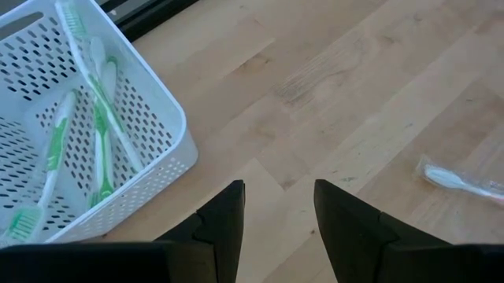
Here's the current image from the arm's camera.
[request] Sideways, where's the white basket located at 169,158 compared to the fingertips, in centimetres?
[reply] Looks like 7.2 cm left.
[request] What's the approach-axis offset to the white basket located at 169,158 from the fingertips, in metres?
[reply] 0.073 m.
